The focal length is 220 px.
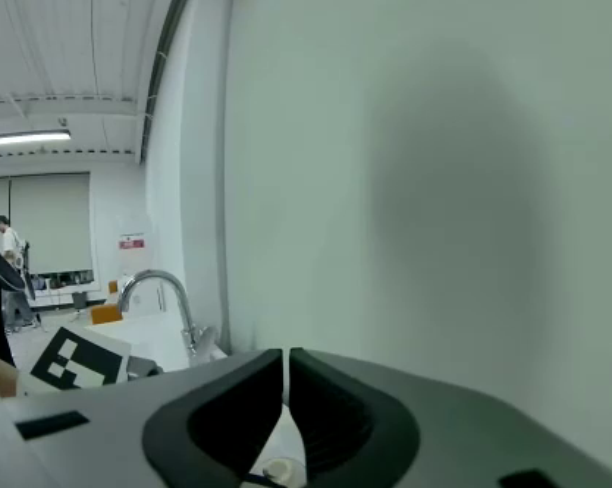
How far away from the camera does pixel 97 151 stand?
312.4 cm

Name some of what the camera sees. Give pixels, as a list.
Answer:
- bottle (278, 472)

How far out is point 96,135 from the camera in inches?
101.19

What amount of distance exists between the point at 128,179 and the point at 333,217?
4.97 meters

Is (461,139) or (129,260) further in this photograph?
(129,260)

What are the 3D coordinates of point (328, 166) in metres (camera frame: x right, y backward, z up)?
(0.042, -0.396, 0.142)

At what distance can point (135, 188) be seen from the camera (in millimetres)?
3665

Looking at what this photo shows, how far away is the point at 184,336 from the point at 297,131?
1.722 ft

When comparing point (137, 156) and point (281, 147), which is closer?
point (281, 147)

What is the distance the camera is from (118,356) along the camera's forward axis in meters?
0.12

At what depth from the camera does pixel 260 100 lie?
0.55 metres

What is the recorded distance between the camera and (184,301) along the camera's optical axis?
0.44 m

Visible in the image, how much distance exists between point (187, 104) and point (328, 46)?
568mm

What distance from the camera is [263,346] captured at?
23.47 inches

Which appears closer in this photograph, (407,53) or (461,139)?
(461,139)

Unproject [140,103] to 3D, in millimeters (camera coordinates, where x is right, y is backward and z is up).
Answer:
(-1862, -1889, 1637)

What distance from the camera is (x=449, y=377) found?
0.25 metres

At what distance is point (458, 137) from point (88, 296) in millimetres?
5292
